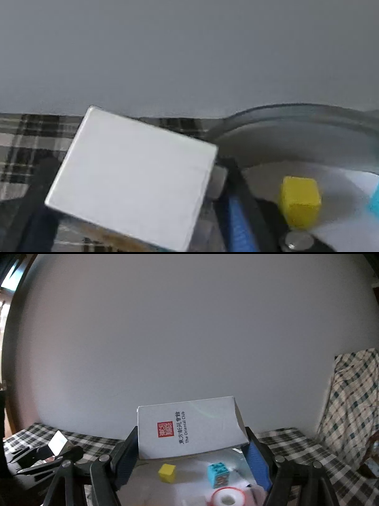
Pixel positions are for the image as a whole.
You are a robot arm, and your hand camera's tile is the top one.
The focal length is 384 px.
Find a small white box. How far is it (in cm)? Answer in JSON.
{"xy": [133, 185], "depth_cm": 9.4}
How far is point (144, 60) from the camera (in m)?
0.38
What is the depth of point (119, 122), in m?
0.10
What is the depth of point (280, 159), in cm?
31.9
